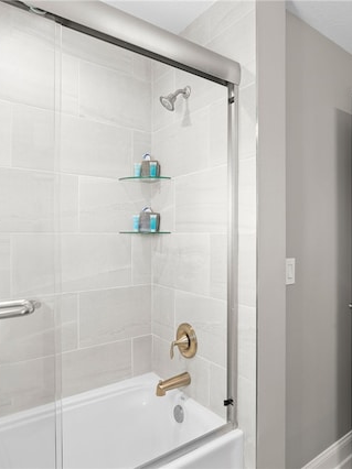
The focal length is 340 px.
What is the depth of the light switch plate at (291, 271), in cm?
167.5
